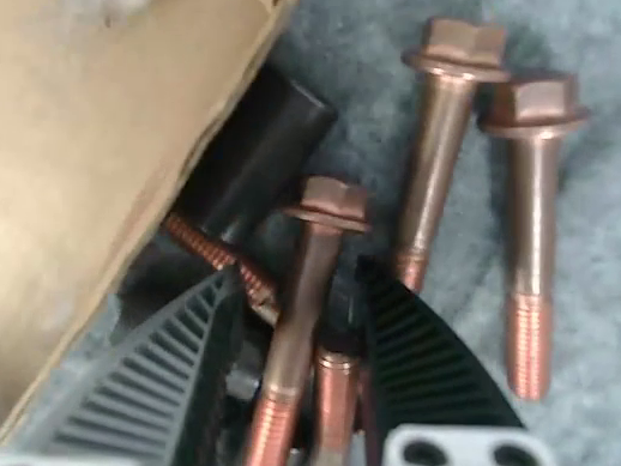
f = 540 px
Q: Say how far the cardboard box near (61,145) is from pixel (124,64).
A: 23 millimetres.
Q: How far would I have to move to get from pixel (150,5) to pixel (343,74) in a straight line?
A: 41 millimetres.
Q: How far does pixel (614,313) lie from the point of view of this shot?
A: 128 millimetres.
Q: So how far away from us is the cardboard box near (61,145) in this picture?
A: 116 millimetres.
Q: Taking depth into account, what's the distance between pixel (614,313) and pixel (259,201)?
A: 86 millimetres.
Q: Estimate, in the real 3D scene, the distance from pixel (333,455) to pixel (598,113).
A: 94 millimetres.
